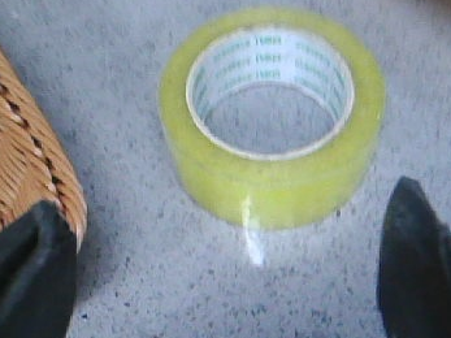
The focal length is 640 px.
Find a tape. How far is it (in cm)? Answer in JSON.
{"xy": [300, 51], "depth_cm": 34.2}
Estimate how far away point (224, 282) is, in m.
0.306
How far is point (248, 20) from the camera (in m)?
0.339
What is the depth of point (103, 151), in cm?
35.0
